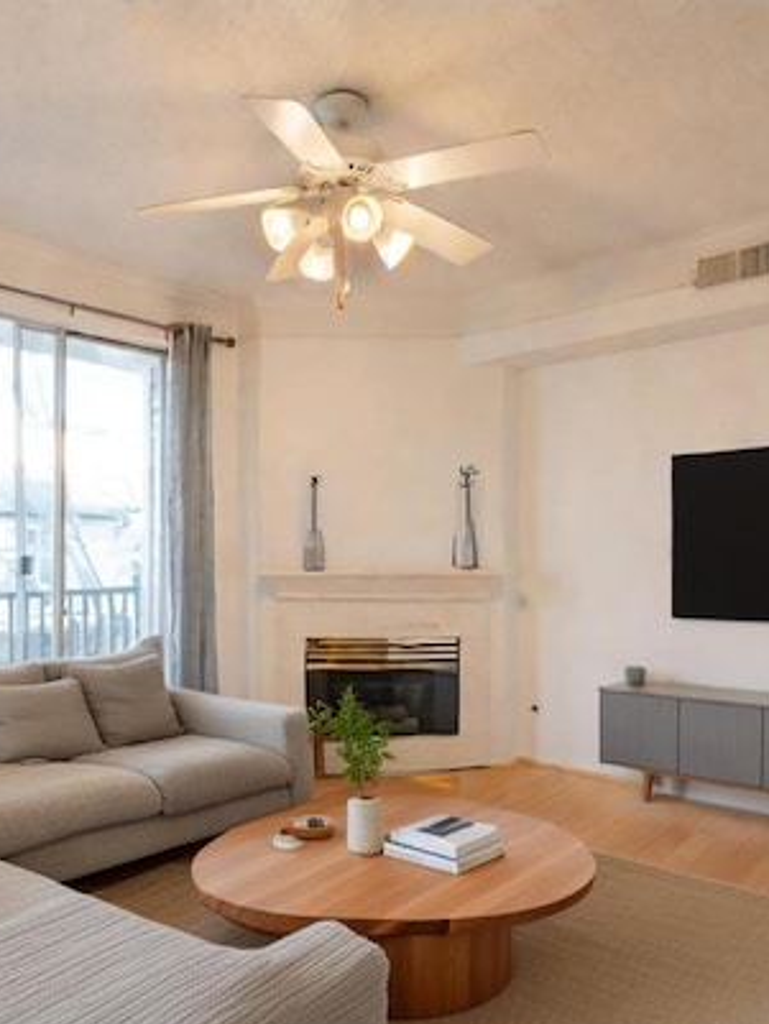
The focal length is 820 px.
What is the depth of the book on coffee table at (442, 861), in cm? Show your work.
Endpoints: (382, 853), (503, 855)
Real size: about 35.3 cm
Apparent size = sqrt((503 - 382)^2 + (855 - 853)^2) = 121 px
Depth = focal length * real size / apparent size = 820 * 35.3 / 121 = 239.2 cm
